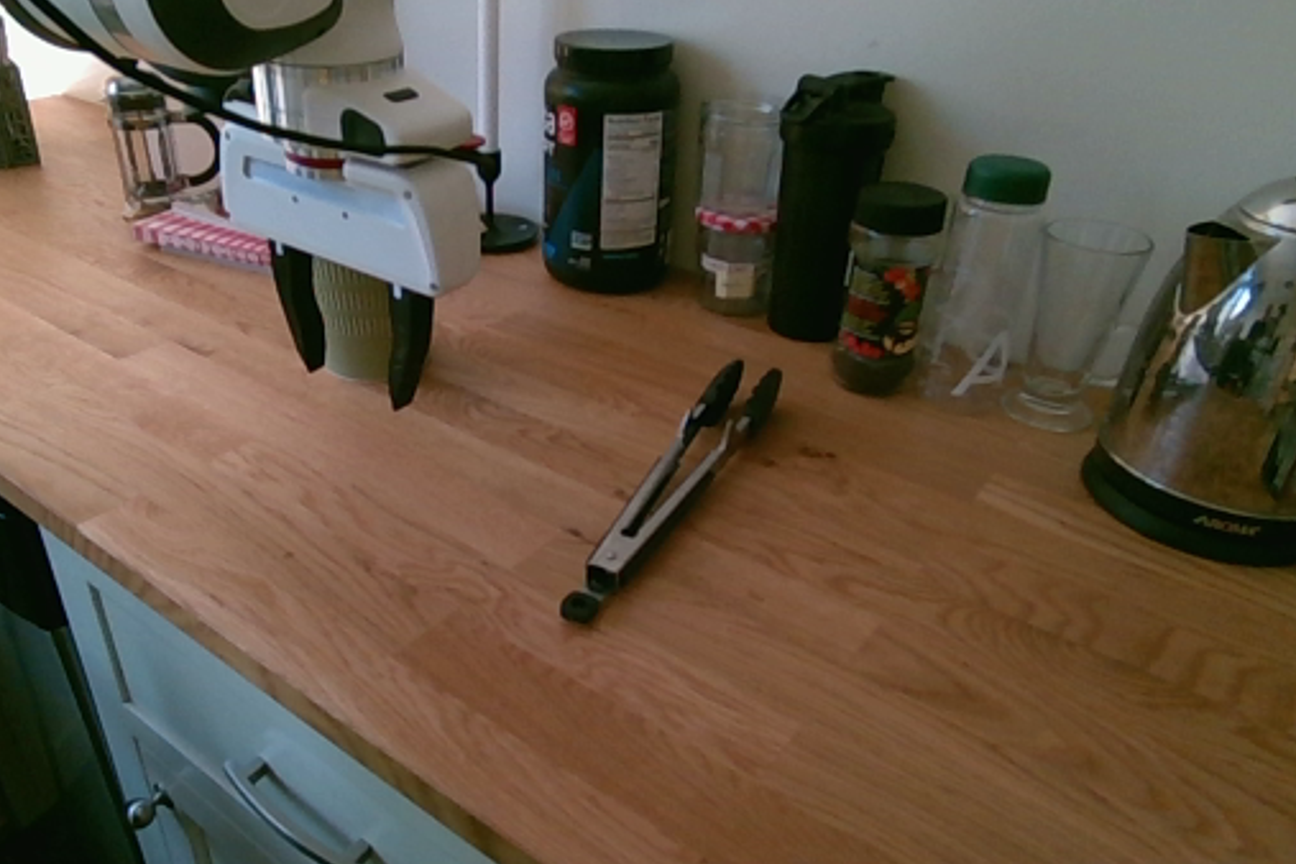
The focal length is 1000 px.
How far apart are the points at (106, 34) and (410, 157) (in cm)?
15.9
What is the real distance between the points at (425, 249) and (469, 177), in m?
0.05
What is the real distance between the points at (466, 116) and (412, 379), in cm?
17.7
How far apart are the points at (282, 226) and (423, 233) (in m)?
0.13
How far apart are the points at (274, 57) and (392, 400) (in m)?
0.24
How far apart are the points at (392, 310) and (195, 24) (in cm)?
21.2
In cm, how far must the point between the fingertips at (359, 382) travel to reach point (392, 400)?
4.5
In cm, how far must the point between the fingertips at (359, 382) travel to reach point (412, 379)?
5.3
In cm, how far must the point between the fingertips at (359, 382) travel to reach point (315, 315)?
5.6
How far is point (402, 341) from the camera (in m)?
0.64
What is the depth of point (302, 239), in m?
0.64
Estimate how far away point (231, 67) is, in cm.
48.8
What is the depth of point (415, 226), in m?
0.57
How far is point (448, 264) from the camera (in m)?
0.58
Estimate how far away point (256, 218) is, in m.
0.66
